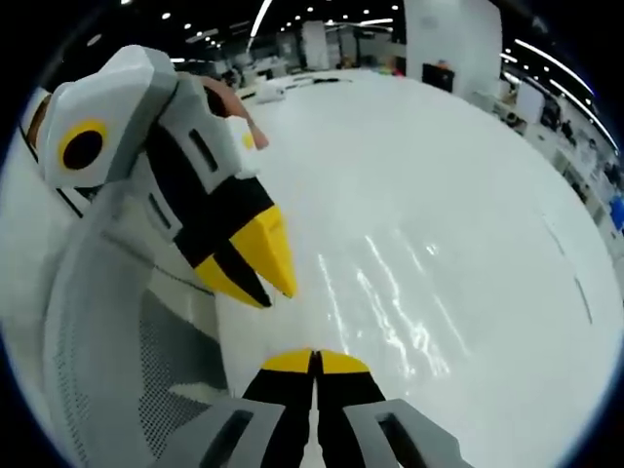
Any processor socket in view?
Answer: nope
Do you have the white tabletop in sight?
Answer: yep
camera to the spot at pixel (417, 343) distance pls
In cm, please.
Answer: 15.6
